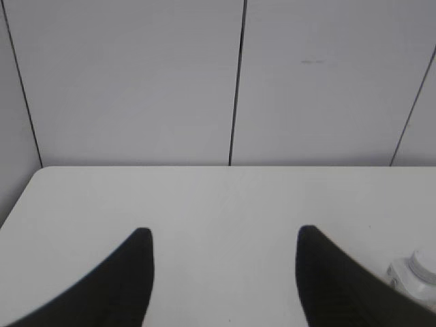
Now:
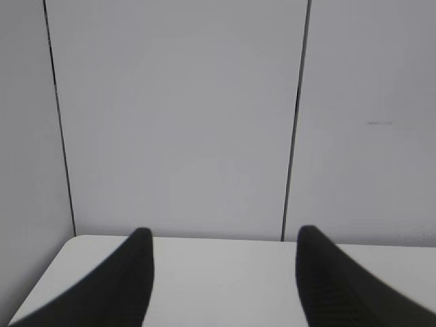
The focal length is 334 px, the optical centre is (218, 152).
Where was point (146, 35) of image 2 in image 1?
out of view
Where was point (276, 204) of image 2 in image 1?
[225, 133]
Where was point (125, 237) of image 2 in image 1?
[90, 164]
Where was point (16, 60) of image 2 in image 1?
out of view
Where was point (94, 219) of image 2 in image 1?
[59, 148]
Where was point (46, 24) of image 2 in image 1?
out of view
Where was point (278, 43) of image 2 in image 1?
out of view
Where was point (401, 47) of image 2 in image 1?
out of view
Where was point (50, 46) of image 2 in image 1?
out of view
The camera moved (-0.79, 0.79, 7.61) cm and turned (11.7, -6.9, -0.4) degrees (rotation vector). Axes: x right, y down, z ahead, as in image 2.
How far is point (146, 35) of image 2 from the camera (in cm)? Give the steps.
In image 1: out of view, so can't triangulate
Depth: about 52.2 cm
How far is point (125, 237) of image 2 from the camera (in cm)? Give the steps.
In image 1: (90, 164)
Lens distortion: small
Corrected for the turn = (90, 164) rotated by (-11.7, 6.9, 0.4) degrees = (131, 231)
Shift in x = 131 - 125 = 6 px, too small to triangulate
Depth: about 64.6 cm
